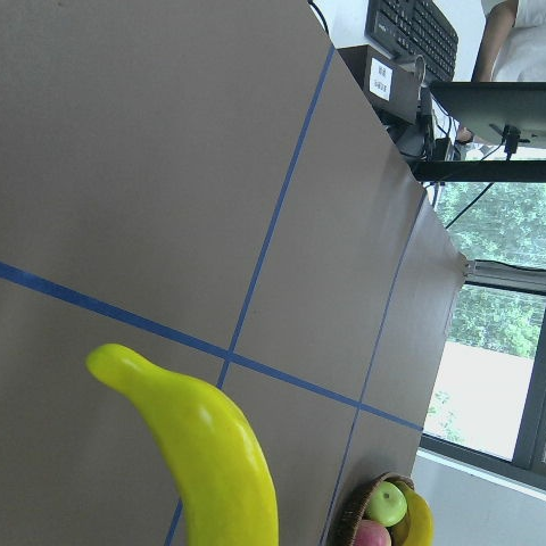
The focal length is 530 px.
The green apple @ (387, 503) width? 2.5 inches
the depth at the green apple @ (387, 503)? 35.3 inches
